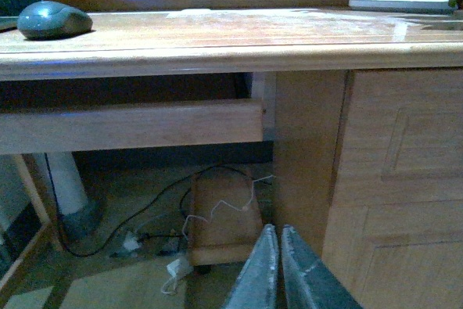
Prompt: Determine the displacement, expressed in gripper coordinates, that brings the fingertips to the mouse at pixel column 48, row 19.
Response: The gripper should go 248 millimeters to the left, 39 millimeters up and 326 millimeters forward.

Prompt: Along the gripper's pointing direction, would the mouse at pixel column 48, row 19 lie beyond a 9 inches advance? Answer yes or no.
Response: yes

